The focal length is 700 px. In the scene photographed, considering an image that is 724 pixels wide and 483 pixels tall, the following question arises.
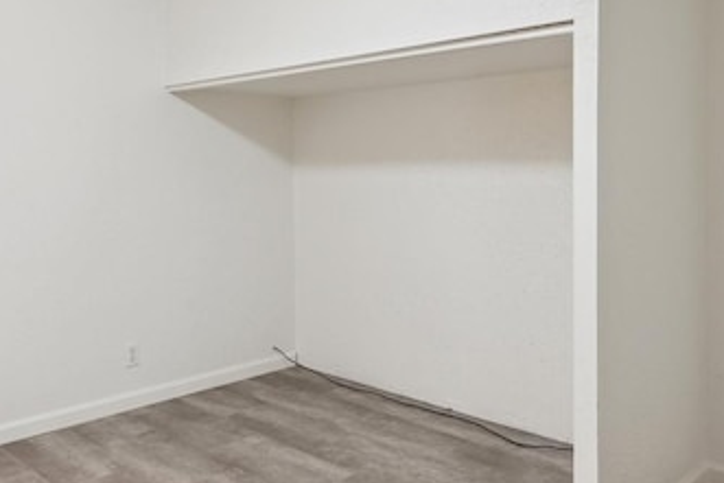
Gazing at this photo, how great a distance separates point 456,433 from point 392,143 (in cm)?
163

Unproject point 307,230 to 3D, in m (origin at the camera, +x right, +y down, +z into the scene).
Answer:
(-0.37, -0.08, 4.69)

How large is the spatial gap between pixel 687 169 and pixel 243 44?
2.12m

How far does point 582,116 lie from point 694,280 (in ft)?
3.58

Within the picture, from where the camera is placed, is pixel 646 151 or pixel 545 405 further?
pixel 545 405

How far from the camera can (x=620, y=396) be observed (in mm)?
2455

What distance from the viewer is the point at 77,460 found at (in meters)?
3.27

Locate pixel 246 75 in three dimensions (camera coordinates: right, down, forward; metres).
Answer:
(-0.60, -0.85, 3.49)

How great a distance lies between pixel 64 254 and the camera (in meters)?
3.60

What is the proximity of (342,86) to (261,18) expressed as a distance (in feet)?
2.34

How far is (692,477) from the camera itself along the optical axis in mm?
2995

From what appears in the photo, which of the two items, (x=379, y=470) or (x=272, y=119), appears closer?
(x=379, y=470)

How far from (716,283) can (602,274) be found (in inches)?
39.9

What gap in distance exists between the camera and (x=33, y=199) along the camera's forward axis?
3.45 metres

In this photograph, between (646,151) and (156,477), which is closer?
(646,151)

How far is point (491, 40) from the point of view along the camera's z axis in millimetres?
2545

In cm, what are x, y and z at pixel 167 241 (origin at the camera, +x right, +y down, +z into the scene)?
(-114, -1, 404)

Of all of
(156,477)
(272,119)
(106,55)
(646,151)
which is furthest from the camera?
(272,119)

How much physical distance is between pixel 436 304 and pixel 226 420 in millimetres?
1293

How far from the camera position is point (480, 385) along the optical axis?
384cm

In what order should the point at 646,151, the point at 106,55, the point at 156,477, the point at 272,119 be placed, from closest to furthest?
1. the point at 646,151
2. the point at 156,477
3. the point at 106,55
4. the point at 272,119

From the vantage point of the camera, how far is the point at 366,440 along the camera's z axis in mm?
3547

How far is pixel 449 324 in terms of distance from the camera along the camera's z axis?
3954 mm
